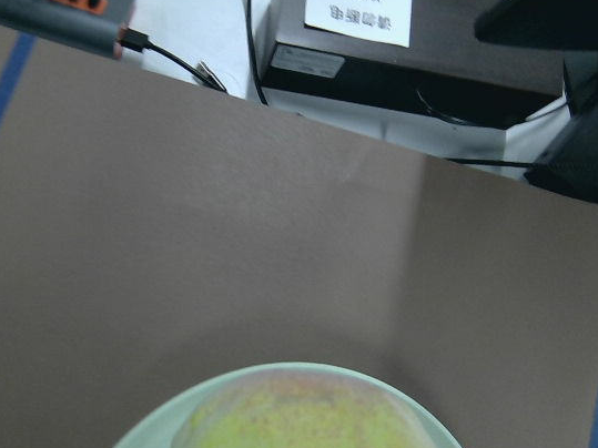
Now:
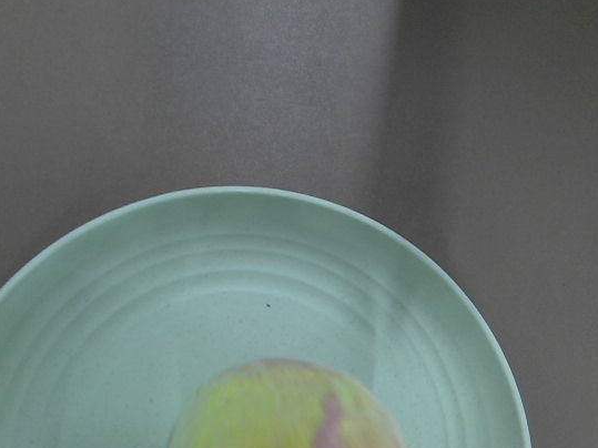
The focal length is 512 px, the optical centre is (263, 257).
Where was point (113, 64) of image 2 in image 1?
[215, 255]
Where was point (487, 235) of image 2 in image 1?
[481, 391]
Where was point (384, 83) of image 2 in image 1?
[408, 275]
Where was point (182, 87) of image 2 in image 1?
[264, 273]
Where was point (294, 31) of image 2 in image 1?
[345, 235]
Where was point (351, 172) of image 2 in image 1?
[383, 341]
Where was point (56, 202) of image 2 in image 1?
[167, 358]
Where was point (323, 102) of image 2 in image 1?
[364, 288]
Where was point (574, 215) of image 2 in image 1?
[543, 377]
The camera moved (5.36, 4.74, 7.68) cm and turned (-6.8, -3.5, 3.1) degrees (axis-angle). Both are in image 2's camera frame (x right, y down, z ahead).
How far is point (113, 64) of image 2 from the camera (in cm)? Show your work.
Same point in image 1: (215, 255)
Lens distortion: small
Without the rotation = (215, 255) rotated by (6.8, 3.5, -3.1) degrees = (245, 196)
Shift in x = 245 - 113 = 132 px
Pixels from centre = 245 - 263 = -18 px
Depth = (focal length · move right - pixels from centre · move ahead) / shift = (512 · 5.36 - (-18) · 7.68) / 132 = (2744.32 - (-138.24)) / 132 = 2882.56 / 132 = 21.8 cm
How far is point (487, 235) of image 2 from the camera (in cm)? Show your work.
Same point in image 1: (481, 391)
Lens distortion: small
Without the rotation = (481, 391) rotated by (6.8, 3.5, -3.1) degrees = (519, 318)
Shift in y = 318 - 235 = 83 px
Pixels from centre = 318 - 257 = 61 px
Depth = (focal length · move down - pixels from centre · move ahead) / shift = (512 · 4.74 - 61 · 7.68) / 83 = (2426.88 - 468.48) / 83 = 1958.4 / 83 = 23.6 cm
